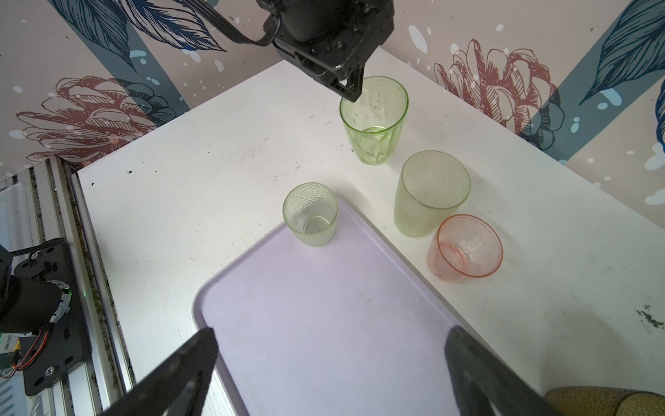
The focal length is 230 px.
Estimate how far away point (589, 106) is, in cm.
36.1
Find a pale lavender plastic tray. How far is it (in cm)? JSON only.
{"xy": [331, 325], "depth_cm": 31.4}
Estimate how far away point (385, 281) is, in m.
0.335
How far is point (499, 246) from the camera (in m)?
0.274
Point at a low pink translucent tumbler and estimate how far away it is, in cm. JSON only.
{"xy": [465, 253], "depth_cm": 33.6}
